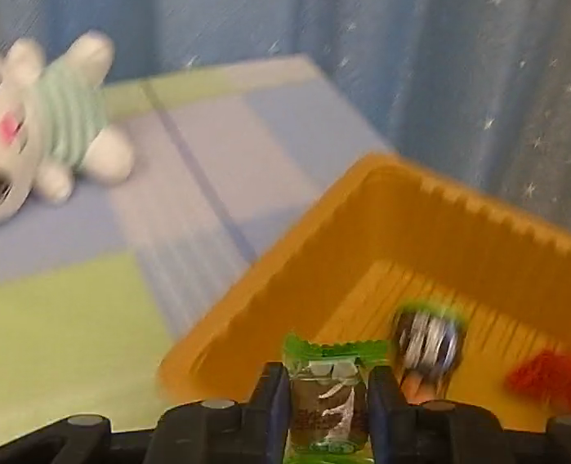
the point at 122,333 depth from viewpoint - 0.354 metres
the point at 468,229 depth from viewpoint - 0.361 metres
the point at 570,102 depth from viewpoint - 1.075 metres
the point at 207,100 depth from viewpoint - 0.557 metres
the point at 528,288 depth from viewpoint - 0.352 metres
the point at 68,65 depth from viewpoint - 0.427 metres
